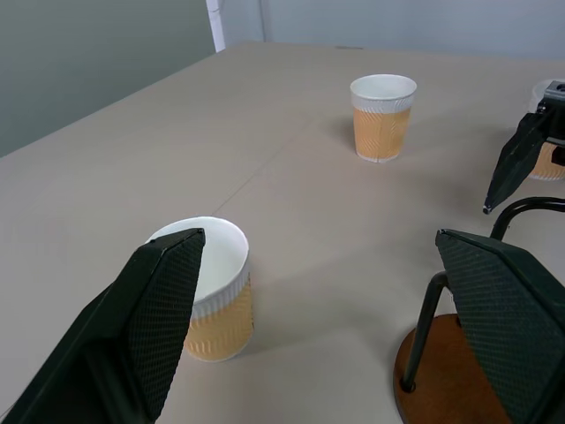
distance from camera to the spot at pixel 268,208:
37.8 cm
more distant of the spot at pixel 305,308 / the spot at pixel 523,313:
the spot at pixel 305,308
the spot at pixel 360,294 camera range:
28.3 cm
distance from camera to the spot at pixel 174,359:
7.9 cm
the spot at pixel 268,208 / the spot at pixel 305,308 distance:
13.3 cm
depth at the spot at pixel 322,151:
44.8 cm
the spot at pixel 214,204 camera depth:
39.5 cm
